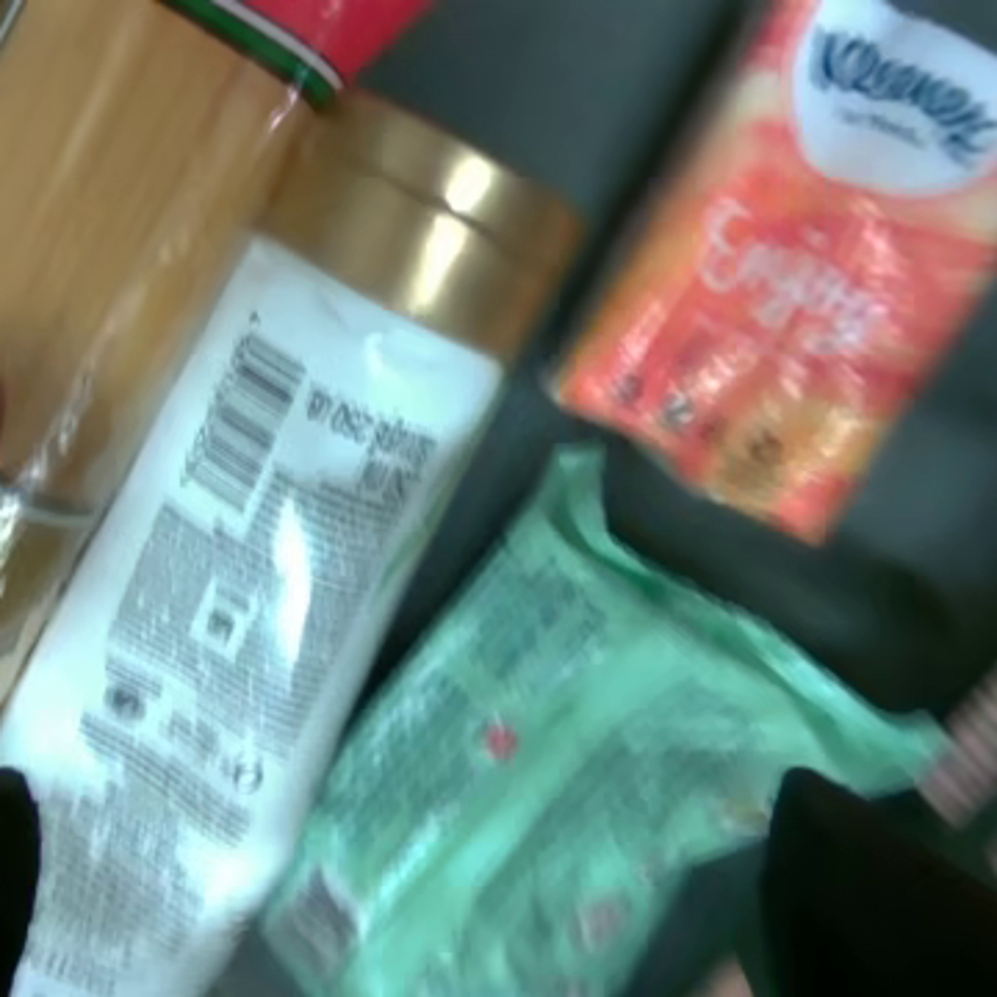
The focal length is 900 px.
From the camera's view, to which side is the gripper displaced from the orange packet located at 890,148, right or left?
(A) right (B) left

(B) left

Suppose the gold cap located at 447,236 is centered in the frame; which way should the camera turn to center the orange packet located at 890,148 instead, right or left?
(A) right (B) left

(A) right

